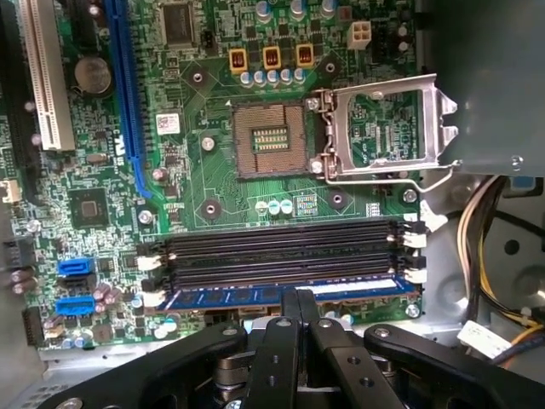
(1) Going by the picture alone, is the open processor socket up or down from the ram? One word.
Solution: up
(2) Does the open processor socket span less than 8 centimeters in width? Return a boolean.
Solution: true
